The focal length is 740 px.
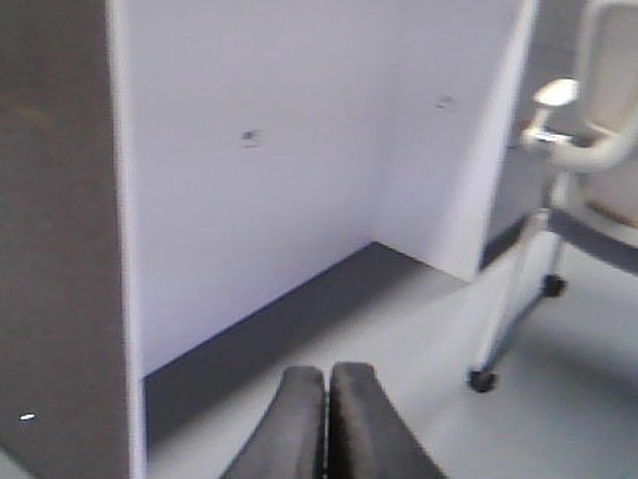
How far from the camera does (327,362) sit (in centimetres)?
161.6

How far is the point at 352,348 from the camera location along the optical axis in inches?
65.80

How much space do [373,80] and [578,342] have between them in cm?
79.3

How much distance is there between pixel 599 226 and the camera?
4.305 feet

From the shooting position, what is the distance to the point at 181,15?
1.25 metres

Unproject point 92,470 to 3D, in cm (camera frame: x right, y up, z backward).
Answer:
(-33.7, -34.4, -111.6)

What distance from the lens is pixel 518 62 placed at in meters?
1.66

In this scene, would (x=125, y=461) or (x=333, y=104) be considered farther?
(x=333, y=104)

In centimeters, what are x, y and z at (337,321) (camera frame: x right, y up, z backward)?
(4.5, -19.4, -175.7)

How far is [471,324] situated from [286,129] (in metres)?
0.65

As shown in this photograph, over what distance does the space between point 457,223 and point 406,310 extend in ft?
0.91

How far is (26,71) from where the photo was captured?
2.874 ft

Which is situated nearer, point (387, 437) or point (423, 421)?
point (387, 437)

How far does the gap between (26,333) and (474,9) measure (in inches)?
46.25

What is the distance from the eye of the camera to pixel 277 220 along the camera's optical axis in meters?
1.70

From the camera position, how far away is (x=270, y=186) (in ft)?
5.32

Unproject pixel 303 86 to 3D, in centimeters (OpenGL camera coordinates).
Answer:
(-3.3, 32.7, -157.4)

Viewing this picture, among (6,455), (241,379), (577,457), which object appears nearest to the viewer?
(6,455)

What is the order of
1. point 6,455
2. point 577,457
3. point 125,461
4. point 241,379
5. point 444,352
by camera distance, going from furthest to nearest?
point 444,352 → point 241,379 → point 577,457 → point 6,455 → point 125,461

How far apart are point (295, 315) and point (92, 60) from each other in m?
1.05

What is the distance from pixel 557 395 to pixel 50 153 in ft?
3.80

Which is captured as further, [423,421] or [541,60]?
[541,60]

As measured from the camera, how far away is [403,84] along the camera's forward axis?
6.126 feet
